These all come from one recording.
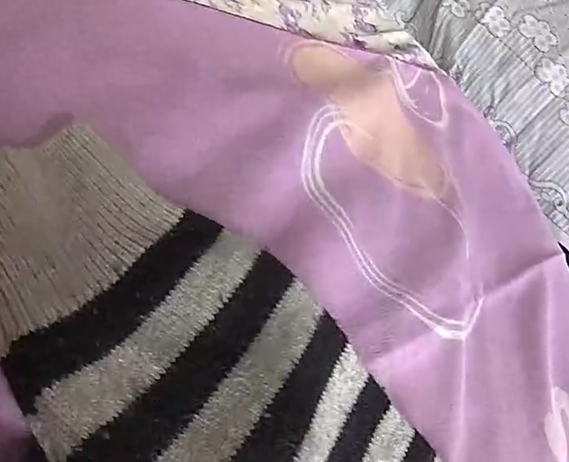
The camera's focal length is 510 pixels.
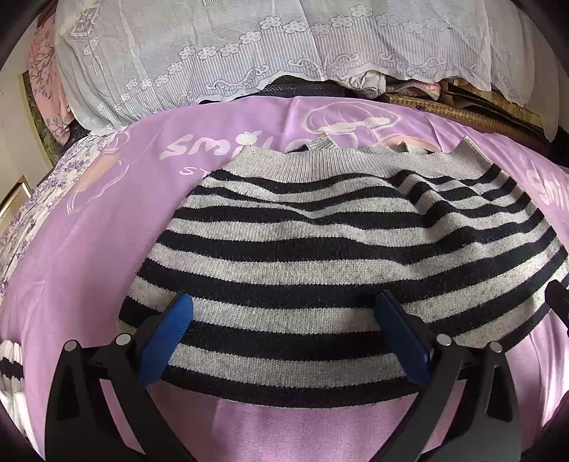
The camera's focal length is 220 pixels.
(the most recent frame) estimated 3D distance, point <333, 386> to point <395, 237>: 0.097 m.
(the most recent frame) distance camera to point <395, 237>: 0.130 m.
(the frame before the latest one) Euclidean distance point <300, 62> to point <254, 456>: 0.271 m.
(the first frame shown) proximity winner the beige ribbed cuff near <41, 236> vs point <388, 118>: The beige ribbed cuff near <41, 236>.
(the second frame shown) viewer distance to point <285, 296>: 0.116 m.
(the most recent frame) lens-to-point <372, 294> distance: 0.107 m.
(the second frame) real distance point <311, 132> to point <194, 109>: 0.309 m.
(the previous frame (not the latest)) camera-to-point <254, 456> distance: 0.111 m.
